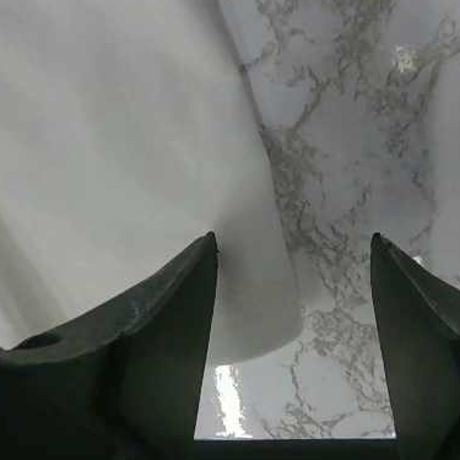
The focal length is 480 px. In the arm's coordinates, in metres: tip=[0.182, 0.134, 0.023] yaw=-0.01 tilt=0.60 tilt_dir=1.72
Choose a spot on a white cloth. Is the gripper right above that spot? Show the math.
White cloth: pixel (85, 140)
Where the gripper would land: (297, 231)
Error right in the image ~ -0.070 m
Error up in the image ~ 0.030 m
Image right, in the arm's axes = (cos(yaw), sin(yaw)) = (cos(-0.01), sin(-0.01)) = (1.000, -0.010)
Image up, in the arm's axes = (-sin(yaw), cos(yaw)) = (0.010, 1.000)
Move = error right * image right + error up * image up = -0.070 * (1.000, -0.010) + 0.030 * (0.010, 1.000) = (-0.070, 0.031) m
New position = tip + move = (0.182, 0.134) + (-0.070, 0.031) = (0.112, 0.165) m
Distance to move = sqrt((-0.070)**2 + 0.031**2) = 0.077 m
Lined up (within 0.02 m)? 0.077 >= 0.02, so no
